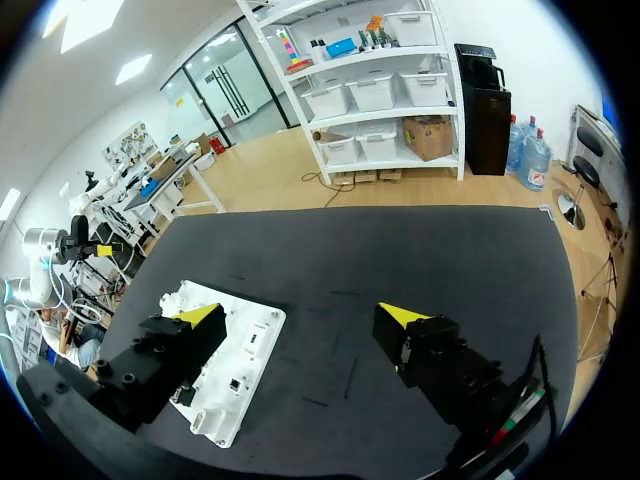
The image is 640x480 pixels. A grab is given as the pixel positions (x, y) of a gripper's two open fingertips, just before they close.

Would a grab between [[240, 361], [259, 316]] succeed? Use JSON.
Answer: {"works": false, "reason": "slips"}

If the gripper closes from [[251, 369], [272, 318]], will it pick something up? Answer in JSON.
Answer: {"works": true}

